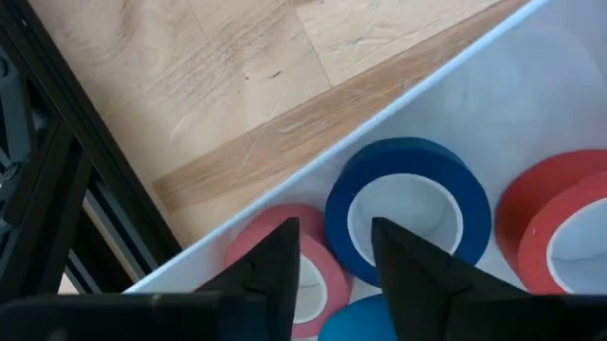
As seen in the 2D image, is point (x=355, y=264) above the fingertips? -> no
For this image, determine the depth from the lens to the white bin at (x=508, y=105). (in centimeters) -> 11.8 centimeters
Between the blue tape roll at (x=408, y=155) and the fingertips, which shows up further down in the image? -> the fingertips
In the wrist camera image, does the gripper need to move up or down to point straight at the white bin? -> up
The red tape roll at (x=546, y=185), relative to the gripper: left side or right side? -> right
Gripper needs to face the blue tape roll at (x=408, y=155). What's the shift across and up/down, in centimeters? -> right: 2.7 centimeters; up: 2.4 centimeters
